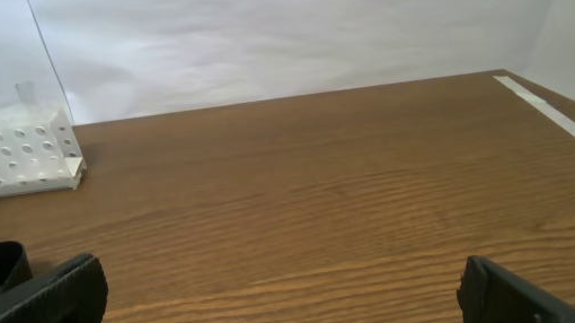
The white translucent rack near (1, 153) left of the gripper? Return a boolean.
true
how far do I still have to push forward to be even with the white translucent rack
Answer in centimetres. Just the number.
26.1
